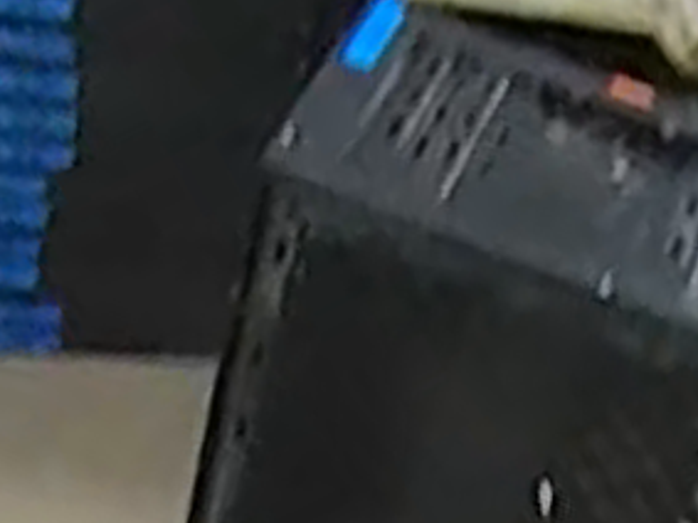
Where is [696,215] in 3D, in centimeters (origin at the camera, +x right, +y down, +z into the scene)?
(23.1, -3.0, 128.3)

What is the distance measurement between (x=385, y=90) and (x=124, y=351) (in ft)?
2.05

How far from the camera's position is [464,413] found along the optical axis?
1.31 meters

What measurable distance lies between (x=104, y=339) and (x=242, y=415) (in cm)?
48.9

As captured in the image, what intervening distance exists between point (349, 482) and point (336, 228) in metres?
0.23

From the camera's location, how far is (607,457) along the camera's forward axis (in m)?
1.28

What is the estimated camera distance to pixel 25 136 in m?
1.68

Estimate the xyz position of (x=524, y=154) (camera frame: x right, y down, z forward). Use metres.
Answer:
(0.121, -0.074, 1.331)

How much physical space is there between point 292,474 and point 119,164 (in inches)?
17.30

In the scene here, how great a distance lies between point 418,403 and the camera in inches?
52.12

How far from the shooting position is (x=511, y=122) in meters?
1.33

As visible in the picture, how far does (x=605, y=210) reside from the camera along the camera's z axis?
128.4cm

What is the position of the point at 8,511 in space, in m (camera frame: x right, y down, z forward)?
(-0.312, 0.230, 1.718)

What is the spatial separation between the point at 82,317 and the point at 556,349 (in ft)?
2.37

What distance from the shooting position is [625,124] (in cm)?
133.7

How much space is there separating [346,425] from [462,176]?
0.20 m

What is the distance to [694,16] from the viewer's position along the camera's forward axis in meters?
1.59

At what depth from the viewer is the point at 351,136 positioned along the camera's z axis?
4.254ft
